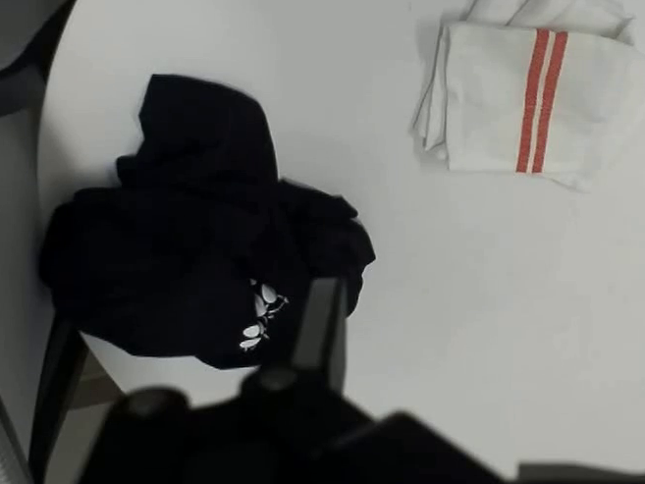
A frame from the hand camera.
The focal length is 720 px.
distance from camera to the point at 219,92?
about 616 mm
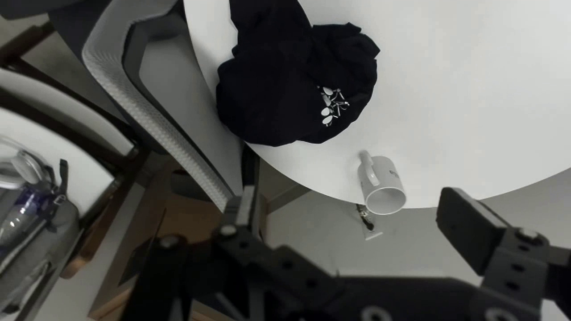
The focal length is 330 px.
distance from camera to the t-shirt at 276,84?
about 520 mm
